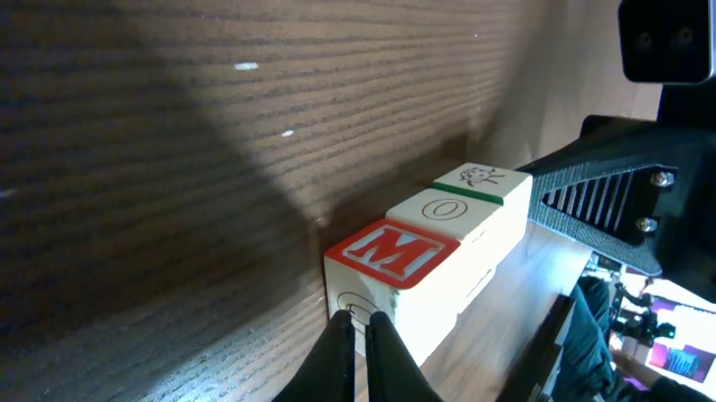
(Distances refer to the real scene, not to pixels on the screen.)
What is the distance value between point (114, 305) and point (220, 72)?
0.05 m

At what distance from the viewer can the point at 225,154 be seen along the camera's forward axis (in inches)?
3.00

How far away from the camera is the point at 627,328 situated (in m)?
2.13

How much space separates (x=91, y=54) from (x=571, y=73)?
1.010 ft

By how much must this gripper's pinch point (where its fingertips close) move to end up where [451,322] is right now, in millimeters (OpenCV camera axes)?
(30, 5, 20)

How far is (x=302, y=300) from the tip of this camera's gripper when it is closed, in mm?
19

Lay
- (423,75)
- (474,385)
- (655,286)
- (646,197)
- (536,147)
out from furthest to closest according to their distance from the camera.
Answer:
1. (655,286)
2. (474,385)
3. (536,147)
4. (646,197)
5. (423,75)

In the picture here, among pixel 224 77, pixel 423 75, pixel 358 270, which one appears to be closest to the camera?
pixel 224 77

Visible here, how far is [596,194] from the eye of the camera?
160 millimetres

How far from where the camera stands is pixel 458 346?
22.5 centimetres

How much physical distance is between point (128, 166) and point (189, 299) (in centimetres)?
3.1

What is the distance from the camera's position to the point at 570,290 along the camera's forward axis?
608 mm

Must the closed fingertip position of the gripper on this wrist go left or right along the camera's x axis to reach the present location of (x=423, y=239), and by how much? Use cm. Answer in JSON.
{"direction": "right", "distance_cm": 2.0}

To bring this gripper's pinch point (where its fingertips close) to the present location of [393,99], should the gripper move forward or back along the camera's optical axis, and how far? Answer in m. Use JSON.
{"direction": "forward", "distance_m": 0.020}

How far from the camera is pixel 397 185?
129mm

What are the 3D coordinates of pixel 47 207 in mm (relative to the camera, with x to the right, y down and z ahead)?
(-48, 1, 55)

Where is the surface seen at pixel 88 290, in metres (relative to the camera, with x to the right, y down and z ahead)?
(-0.047, 0.016, 0.062)

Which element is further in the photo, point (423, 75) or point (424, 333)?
point (423, 75)

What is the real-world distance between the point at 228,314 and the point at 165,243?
25 millimetres

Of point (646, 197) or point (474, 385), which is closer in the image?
point (646, 197)

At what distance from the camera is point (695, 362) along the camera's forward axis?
7.347 feet

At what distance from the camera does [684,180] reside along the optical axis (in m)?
0.15

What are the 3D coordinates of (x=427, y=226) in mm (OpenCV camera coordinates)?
(21, 8, 116)

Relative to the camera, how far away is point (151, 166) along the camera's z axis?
0.07m

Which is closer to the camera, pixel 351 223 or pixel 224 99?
pixel 224 99

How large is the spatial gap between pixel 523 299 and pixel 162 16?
0.35 m

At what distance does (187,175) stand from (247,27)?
0.03 metres
